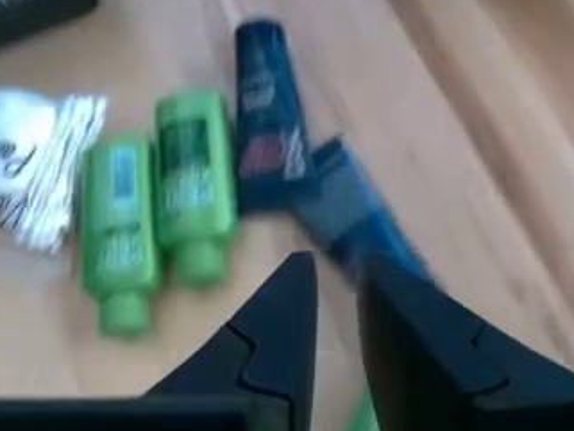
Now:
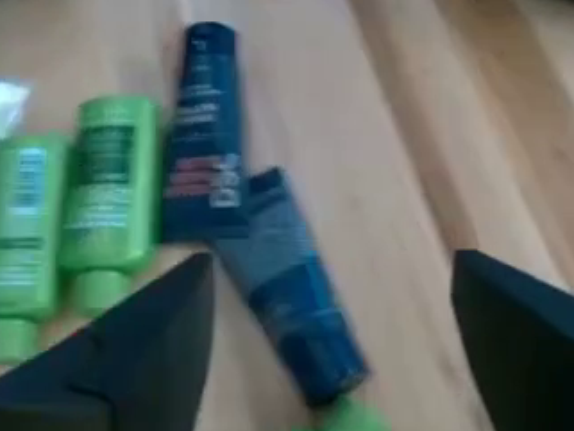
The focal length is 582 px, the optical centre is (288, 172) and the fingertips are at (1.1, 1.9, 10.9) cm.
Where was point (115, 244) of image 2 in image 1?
[204, 219]
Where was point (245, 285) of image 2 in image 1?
[324, 240]
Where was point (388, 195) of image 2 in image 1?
[440, 148]
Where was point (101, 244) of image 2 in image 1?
[192, 220]
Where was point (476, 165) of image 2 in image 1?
[519, 110]
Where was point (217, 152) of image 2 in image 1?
[280, 132]
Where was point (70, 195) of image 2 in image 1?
[159, 184]
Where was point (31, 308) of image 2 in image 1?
[140, 282]
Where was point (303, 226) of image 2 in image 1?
[366, 183]
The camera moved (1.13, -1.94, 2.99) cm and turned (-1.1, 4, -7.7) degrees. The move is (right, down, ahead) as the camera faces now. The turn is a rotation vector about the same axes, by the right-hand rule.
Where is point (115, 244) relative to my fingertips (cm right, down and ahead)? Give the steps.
Same point in image 1: (204, 219)
Lens distortion: small
Without the rotation = (204, 219) rotated by (1.1, -4, 7.7) degrees = (157, 194)
Disparity in y = 194 - 244 = -50 px
Pixels from centre = 194 - 172 = 22 px
Depth = (focal length × move down - pixels from centre × move ahead) / disparity = (582 × (-1.94) - 22 × 2.99) / (-50) = (-1129.08 - 65.78) / (-50) = -1194.86 / (-50) = 23.9 cm
Right of the camera = (x - centre x) × depth / focal length = (115 - 288) × 23.9 / 582 = -7.1 cm
Down from the camera = (y - centre y) × depth / focal length = (244 - 172) × 23.9 / 582 = 3.0 cm
Offset = (right, down, depth) - fingertips = (-7.1, 3.0, 23.9) - (1.1, 1.9, 10.9) = (-8.2, 1.1, 13.0) cm
Would the fingertips close on that exact spot? no
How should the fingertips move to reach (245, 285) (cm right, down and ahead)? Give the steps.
Same point in image 1: (324, 240)
Lens distortion: small
Without the rotation = (324, 240) rotated by (1.1, -4, 7.7) degrees = (275, 230)
Disparity in y = 230 - 285 = -55 px
Pixels from centre = 230 - 172 = 58 px
Depth = (focal length × move down - pixels from centre × move ahead) / disparity = (582 × (-1.94) - 58 × 2.99) / (-55) = (-1129.08 - 173.42) / (-55) = -1302.5 / (-55) = 23.7 cm
Right of the camera = (x - centre x) × depth / focal length = (245 - 288) × 23.7 / 582 = -1.8 cm
Down from the camera = (y - centre y) × depth / focal length = (285 - 172) × 23.7 / 582 = 4.6 cm
Offset = (right, down, depth) - fingertips = (-1.8, 4.6, 23.7) - (1.1, 1.9, 10.9) = (-2.9, 2.7, 12.8) cm
Would the fingertips close on that exact spot? no
